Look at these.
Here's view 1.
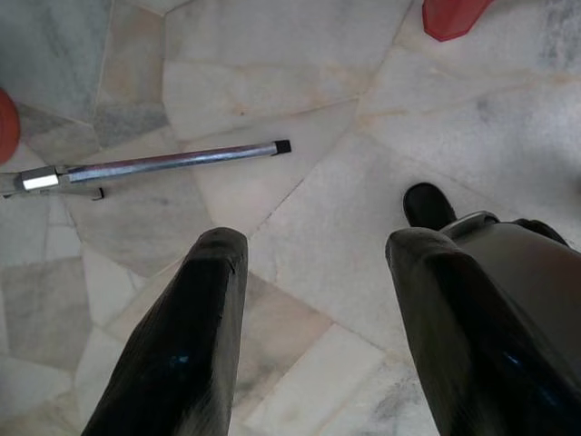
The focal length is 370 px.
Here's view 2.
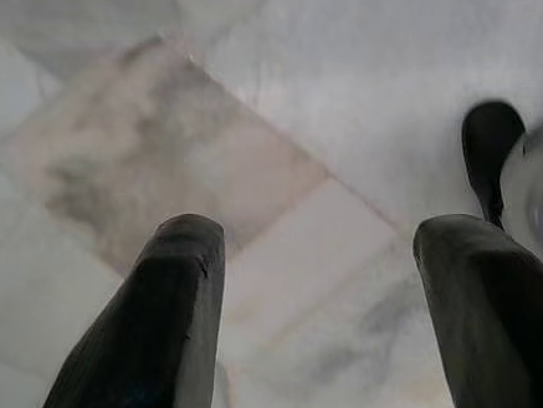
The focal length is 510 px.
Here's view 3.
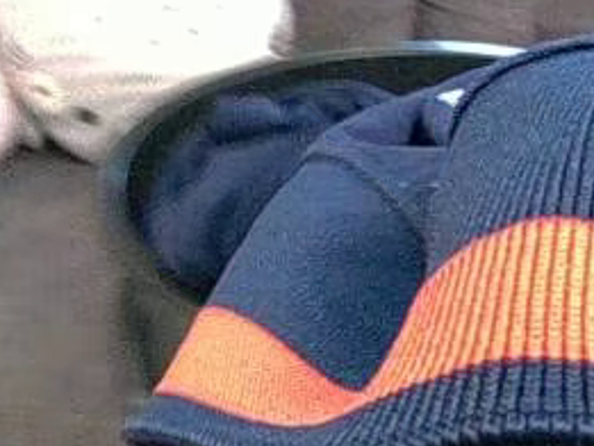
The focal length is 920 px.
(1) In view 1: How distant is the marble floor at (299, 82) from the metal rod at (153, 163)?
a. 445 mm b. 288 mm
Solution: b.
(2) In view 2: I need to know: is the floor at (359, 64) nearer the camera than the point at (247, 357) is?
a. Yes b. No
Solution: a.
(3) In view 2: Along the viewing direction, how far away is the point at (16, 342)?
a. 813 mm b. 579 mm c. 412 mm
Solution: a.
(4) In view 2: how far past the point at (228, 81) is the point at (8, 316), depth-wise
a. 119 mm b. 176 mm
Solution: b.
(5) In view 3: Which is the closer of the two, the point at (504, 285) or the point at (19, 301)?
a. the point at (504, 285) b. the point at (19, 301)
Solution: a.
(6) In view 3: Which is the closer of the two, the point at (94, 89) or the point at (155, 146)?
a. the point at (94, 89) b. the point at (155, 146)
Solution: b.
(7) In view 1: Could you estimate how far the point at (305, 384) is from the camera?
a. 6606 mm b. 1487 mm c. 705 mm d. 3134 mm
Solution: c.
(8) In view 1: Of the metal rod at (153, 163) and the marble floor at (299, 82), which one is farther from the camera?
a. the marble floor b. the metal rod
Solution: a.
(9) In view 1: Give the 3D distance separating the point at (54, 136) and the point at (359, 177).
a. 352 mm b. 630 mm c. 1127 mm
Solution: b.
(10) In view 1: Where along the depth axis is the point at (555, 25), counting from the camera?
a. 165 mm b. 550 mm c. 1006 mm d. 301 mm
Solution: b.
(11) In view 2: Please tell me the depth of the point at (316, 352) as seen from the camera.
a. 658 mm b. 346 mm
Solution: a.
